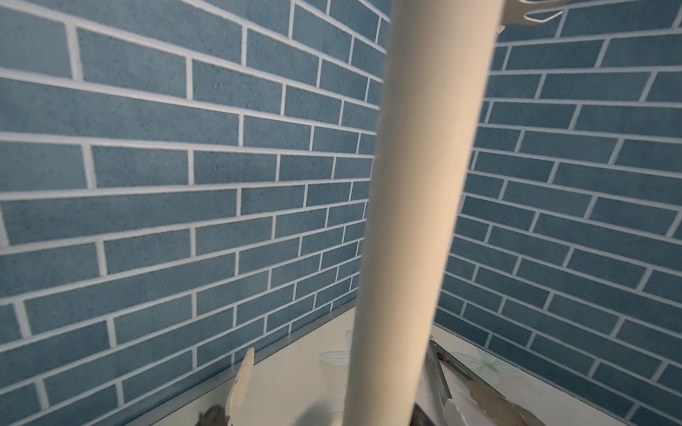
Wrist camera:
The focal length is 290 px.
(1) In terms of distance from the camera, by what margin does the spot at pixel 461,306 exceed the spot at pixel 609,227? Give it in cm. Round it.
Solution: ~15 cm
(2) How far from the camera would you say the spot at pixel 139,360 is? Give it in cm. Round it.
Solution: ~31 cm
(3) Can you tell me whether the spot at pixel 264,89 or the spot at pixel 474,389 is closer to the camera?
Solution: the spot at pixel 264,89
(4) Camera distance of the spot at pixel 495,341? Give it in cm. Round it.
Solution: ~62 cm
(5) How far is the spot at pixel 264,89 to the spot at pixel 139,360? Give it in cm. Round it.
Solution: ~34 cm
